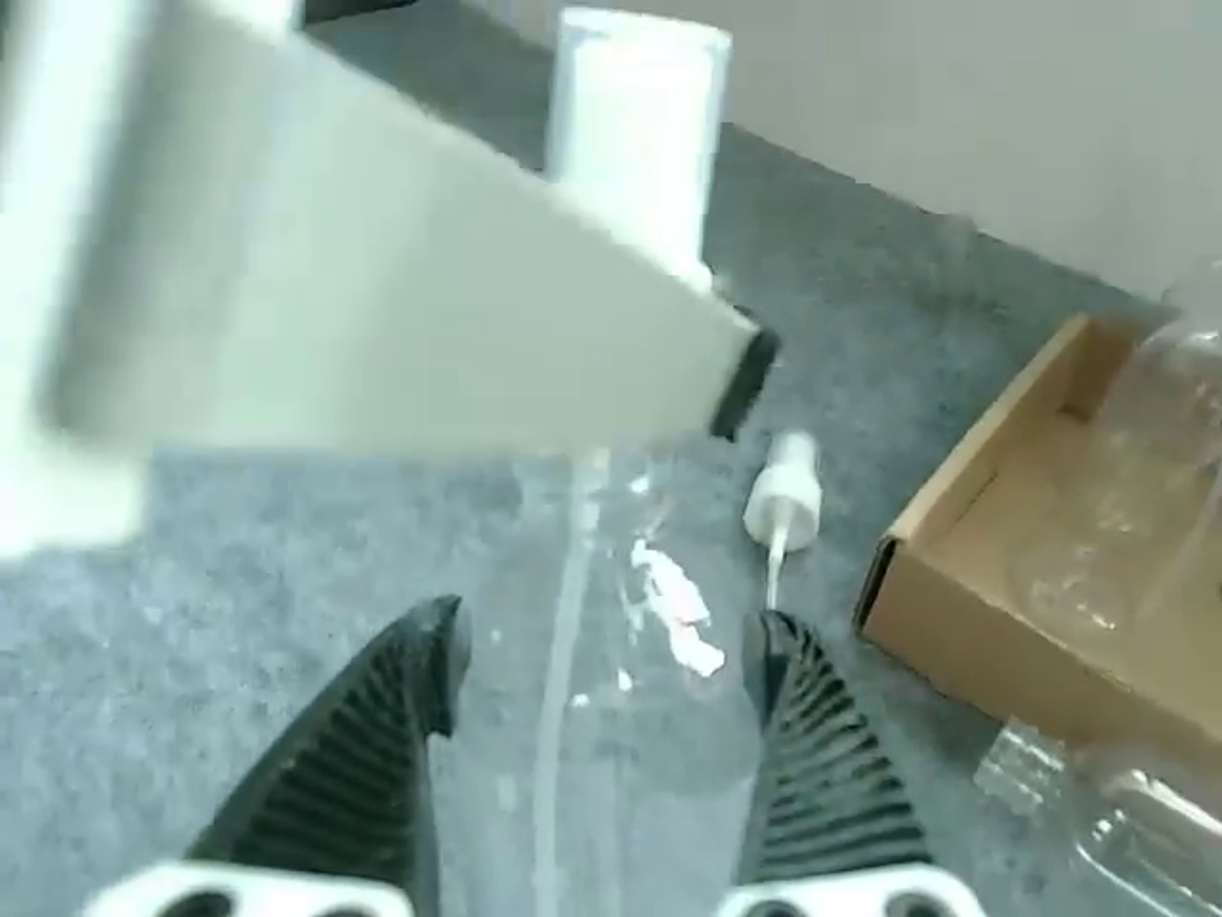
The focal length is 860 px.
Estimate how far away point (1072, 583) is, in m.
0.268
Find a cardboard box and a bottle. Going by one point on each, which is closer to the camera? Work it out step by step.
Cardboard box: at (940, 606), depth: about 21.9 cm
Bottle: at (1138, 822), depth: about 19.6 cm
Compare the depths: 19.6 < 21.9
Closer: bottle
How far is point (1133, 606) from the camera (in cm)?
26.3
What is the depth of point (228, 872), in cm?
7.1
